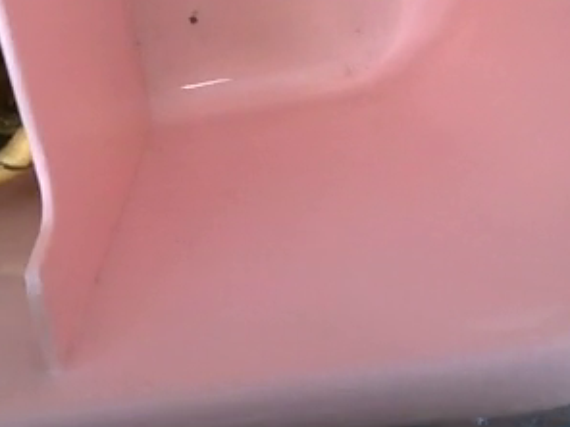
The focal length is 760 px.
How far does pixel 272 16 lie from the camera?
0.12m

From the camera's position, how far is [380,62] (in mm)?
128

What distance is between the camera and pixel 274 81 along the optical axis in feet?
0.42

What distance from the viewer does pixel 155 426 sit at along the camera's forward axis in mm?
62

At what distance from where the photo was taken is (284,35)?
12.6 centimetres

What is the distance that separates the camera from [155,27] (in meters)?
0.12

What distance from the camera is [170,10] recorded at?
0.12 meters
